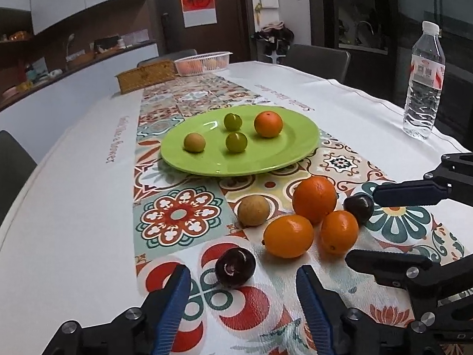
So how far away from us is the tan fruit in this picture?
=> Approx. 0.19 meters
I need the width of the tan fruit.
=> Approx. 0.03 meters
What distance separates the green plate at column 271, row 152 from the wicker box at column 146, row 76?
=> Approx. 0.85 meters
What is the Euclidean distance between the tan fruit at column 253, row 210 and the plastic basket at column 204, row 63?
=> Approx. 0.90 meters
